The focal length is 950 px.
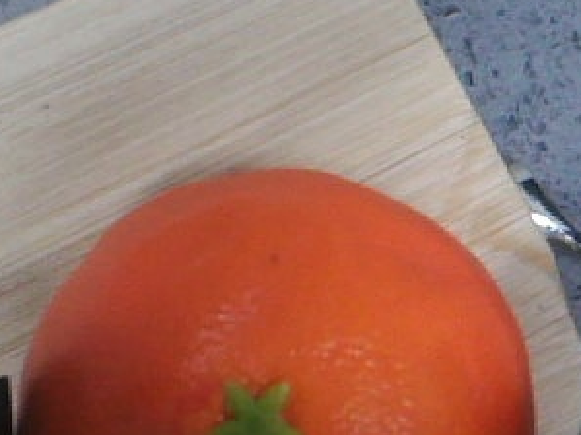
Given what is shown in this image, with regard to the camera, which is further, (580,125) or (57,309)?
(580,125)

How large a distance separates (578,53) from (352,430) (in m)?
0.122

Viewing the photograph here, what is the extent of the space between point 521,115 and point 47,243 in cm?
9.6

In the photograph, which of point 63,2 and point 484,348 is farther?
point 63,2

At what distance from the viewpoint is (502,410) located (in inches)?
4.28

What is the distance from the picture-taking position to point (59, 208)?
16.4cm

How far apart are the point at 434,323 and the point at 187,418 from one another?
2.9cm

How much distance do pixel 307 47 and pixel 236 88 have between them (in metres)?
0.015

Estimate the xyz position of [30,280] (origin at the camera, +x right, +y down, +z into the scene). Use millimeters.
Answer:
(-44, 11, 162)

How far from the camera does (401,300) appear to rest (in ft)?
0.347

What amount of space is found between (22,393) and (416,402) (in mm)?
49

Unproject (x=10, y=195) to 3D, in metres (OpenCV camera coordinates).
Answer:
(-0.048, -0.004, 0.163)

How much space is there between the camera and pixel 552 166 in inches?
7.48

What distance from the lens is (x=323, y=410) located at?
0.099 meters

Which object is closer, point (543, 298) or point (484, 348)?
point (484, 348)

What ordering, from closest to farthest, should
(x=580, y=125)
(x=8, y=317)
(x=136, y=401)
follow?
(x=136, y=401)
(x=8, y=317)
(x=580, y=125)

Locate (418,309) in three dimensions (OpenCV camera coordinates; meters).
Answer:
(0.014, 0.010, 0.106)

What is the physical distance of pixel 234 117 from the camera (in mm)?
169

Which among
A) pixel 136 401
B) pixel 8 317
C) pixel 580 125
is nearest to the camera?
pixel 136 401

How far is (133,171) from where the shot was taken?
16.6 centimetres

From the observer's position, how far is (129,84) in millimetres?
168

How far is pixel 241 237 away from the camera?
0.360 ft

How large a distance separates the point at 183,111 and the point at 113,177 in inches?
0.67
